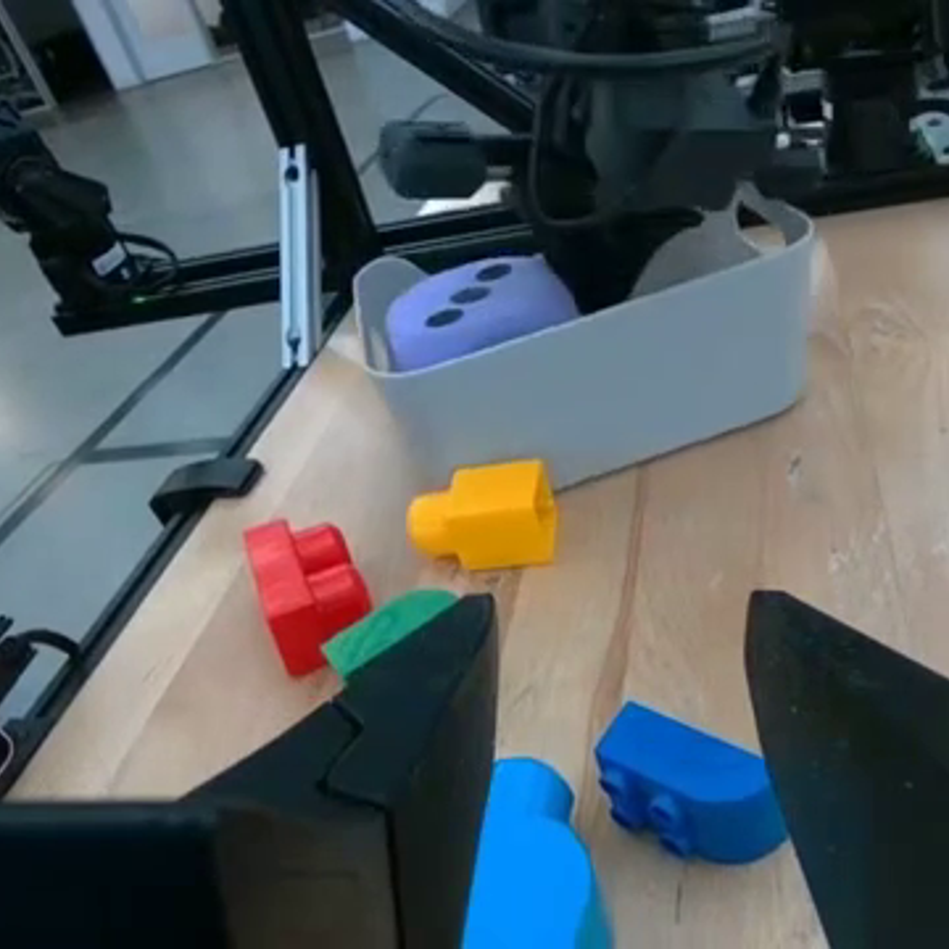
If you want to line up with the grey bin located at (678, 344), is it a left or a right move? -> right
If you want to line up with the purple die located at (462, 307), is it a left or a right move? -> left
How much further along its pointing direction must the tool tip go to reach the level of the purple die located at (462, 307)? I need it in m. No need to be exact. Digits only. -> 0.27
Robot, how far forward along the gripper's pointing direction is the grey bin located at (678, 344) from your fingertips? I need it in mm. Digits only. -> 242
